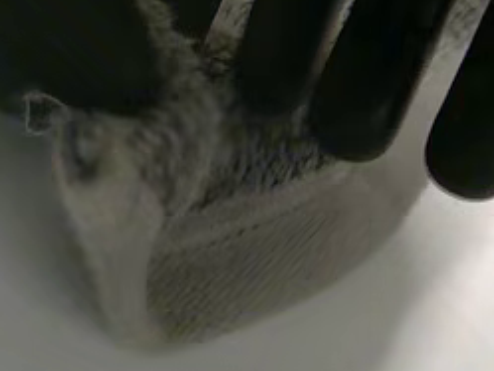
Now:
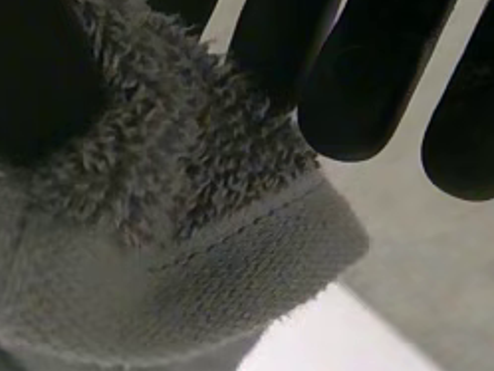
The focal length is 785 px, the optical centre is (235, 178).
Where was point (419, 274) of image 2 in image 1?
out of view
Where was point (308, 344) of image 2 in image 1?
out of view
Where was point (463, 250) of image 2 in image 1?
out of view
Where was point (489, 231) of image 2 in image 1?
out of view
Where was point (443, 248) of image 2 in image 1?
out of view
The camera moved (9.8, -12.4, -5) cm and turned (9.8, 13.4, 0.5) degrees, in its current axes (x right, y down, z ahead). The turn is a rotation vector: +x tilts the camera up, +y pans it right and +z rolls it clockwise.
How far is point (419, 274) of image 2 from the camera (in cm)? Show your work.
Same point in image 1: out of view, so can't triangulate
Estimated depth ≈ 68.7 cm
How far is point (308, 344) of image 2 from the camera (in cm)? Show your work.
Same point in image 1: out of view, so can't triangulate
Estimated depth ≈ 59.9 cm
